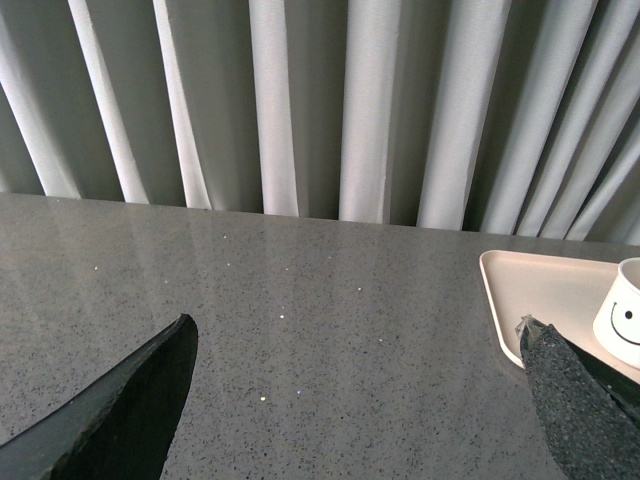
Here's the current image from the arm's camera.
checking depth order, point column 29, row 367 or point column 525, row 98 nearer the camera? Point column 29, row 367.
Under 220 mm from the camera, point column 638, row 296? No.
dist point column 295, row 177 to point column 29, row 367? 417 mm.
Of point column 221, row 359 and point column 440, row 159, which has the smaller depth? Point column 221, row 359.
